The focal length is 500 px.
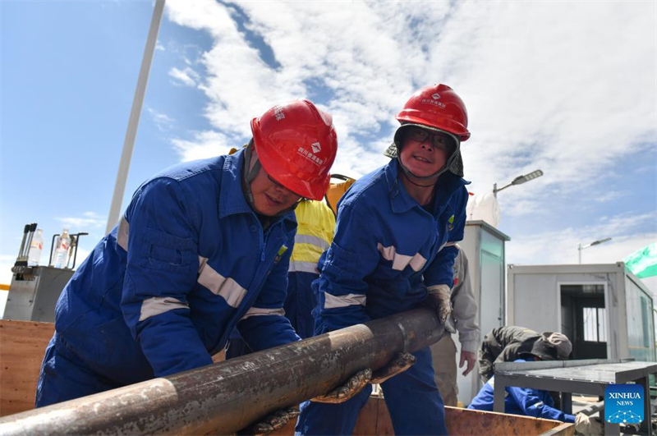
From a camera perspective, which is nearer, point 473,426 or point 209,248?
point 209,248

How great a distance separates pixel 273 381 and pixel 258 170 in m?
0.76

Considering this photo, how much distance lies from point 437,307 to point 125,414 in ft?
6.47

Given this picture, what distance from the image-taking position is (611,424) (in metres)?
3.05

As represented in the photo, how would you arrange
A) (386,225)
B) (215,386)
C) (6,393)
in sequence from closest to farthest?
1. (215,386)
2. (386,225)
3. (6,393)

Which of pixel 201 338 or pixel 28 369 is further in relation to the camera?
pixel 28 369

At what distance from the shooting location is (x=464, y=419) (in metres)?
2.85

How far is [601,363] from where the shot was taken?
5.10 metres

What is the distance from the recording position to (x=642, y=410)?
362 centimetres

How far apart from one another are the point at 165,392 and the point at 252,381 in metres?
0.27

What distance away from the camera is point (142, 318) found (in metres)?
1.56

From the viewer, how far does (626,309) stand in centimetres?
795

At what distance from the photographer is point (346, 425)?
238cm

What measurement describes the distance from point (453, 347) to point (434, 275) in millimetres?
2719

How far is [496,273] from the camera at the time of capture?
7.88 m

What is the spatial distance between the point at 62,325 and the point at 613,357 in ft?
27.9

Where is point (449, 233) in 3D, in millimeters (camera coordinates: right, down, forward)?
(722, 93, 2959)

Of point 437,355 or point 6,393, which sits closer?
point 6,393

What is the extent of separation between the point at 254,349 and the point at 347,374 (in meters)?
0.45

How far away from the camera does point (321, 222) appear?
3.51 metres

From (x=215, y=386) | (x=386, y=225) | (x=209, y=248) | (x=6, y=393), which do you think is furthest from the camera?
(x=6, y=393)

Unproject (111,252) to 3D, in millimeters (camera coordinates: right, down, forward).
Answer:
(-783, 124, 1789)

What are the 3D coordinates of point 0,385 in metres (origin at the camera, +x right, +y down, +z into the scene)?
(-2.63, 1.34, 3.97)
